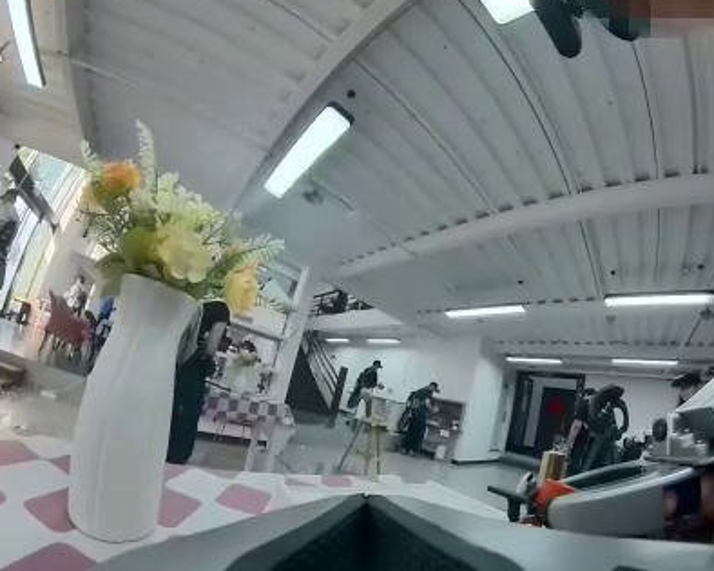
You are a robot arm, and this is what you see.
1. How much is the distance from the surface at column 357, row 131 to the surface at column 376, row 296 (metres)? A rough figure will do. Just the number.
3.0
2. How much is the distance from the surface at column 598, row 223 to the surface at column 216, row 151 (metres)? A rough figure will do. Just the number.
3.8
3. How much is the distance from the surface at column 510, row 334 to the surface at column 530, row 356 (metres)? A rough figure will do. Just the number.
0.6
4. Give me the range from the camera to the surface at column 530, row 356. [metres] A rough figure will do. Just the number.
4.7
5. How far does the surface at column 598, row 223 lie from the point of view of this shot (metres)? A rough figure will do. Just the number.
2.1
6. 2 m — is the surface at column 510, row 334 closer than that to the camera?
No.
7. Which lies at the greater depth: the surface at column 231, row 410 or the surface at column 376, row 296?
surface at column 376, row 296
